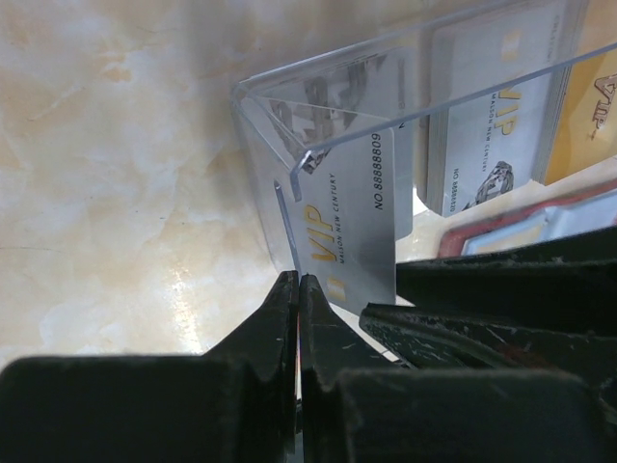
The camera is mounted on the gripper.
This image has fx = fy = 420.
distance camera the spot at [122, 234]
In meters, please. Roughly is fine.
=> approximately 0.16 m
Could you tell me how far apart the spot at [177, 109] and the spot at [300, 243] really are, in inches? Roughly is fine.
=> approximately 3 in
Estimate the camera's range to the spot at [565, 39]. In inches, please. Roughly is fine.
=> approximately 7 in
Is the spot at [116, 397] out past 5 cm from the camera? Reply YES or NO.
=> NO
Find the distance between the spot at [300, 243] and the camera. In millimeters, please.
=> approximately 167 mm
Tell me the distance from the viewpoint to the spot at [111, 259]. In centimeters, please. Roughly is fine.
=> approximately 16 cm
